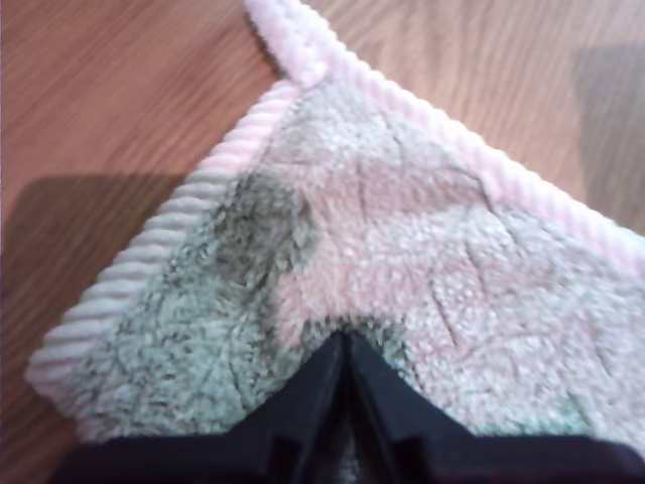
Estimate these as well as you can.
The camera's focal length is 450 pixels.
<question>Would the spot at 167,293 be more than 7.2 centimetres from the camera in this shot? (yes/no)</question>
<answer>Yes.</answer>
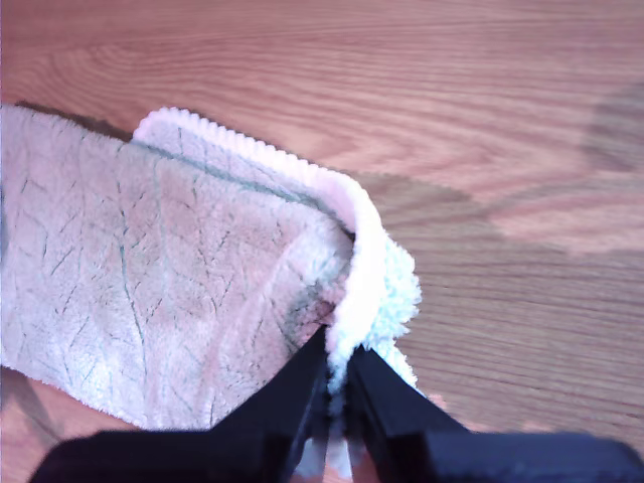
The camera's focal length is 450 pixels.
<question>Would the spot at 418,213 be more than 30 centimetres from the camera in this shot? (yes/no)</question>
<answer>No.</answer>
